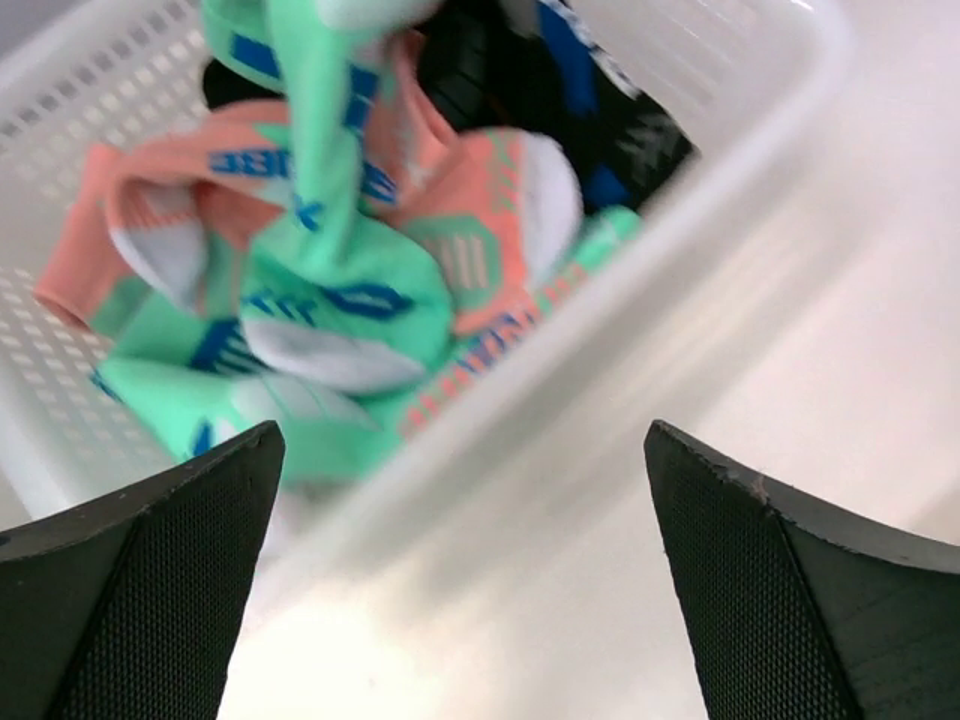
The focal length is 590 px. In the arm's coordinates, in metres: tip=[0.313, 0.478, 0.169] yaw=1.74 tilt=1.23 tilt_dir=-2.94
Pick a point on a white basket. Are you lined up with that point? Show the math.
White basket: pixel (744, 71)
Going straight down, the gripper lands at: (494, 513)
Gap right in the image ≈ 0.116 m
Gap up in the image ≈ 0.179 m
Image right, in the arm's axes = (cos(yaw), sin(yaw)) = (cos(1.74), sin(1.74)) = (-0.168, 0.986)
Image up, in the arm's axes = (-sin(yaw), cos(yaw)) = (-0.986, -0.168)
Move = gap right * image right + gap up * image up = 0.116 * (-0.168, 0.986) + 0.179 * (-0.986, -0.168) = (-0.196, 0.084) m
New position = tip + move = (0.313, 0.478) + (-0.196, 0.084) = (0.117, 0.562) m
Distance to move = sqrt((-0.196)^2 + 0.084^2) = 0.213 m
Lined up (within 0.02 m)? 0.213 >= 0.02, so no
